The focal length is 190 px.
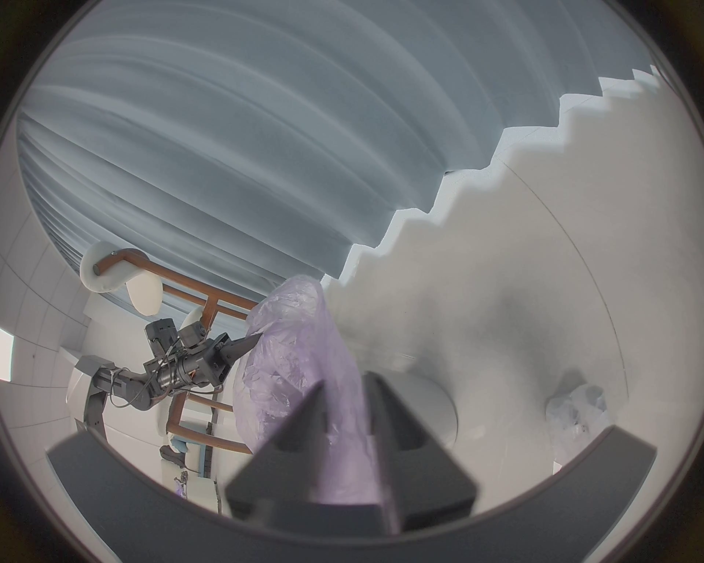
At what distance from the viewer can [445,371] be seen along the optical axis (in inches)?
11.78

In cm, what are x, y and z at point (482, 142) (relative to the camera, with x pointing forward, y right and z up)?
(29.2, 28.3, 30.3)

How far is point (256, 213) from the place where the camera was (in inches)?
20.77

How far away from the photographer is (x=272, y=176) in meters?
0.397

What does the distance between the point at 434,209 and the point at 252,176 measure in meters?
0.516

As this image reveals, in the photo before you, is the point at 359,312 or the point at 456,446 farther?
the point at 359,312

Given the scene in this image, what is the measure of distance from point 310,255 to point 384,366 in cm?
42.3

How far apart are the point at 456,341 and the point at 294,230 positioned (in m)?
0.550

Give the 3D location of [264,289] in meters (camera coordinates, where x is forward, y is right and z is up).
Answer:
(0.898, -0.432, -0.028)

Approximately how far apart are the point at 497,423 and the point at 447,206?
0.476m

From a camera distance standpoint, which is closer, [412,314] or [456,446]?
[456,446]

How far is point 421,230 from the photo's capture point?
0.485 m

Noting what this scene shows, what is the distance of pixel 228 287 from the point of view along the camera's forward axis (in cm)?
86.0

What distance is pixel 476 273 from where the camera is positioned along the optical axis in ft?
1.054

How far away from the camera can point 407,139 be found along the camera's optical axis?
14.12 inches

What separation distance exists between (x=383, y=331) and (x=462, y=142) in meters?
0.472

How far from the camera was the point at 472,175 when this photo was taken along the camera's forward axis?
396mm

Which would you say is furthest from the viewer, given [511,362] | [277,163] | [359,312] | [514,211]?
[359,312]

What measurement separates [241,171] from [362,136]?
36.2cm

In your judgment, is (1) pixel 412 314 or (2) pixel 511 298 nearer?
(2) pixel 511 298

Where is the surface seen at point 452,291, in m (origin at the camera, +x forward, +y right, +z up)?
(0.351, 0.204, -0.015)

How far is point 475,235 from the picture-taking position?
34.8 centimetres

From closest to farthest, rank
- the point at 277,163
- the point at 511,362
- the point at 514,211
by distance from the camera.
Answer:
the point at 511,362, the point at 514,211, the point at 277,163
